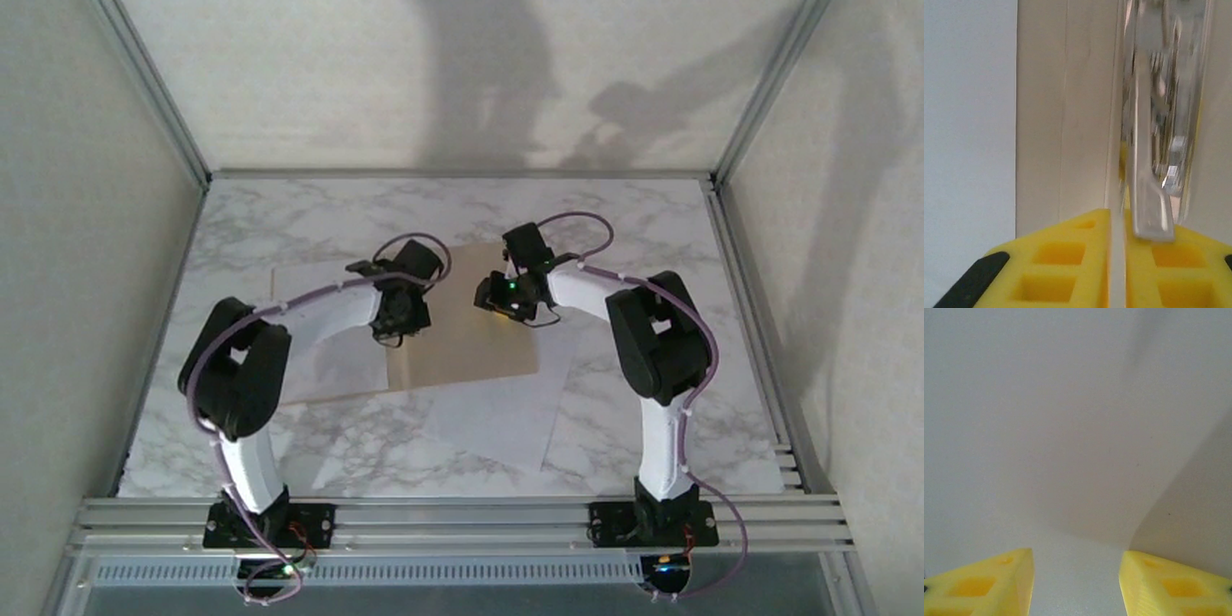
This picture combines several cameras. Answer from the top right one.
Input: Estimate the distance between the camera and the close metal clip near (1165, 105). Measure in mm. Number only.
Output: 118
Input: Horizontal and vertical move so the jaws point at the close metal clip near (1165, 105)? Measure in mm. Number only. Use signs: + is right and down.
Output: (18, -24)
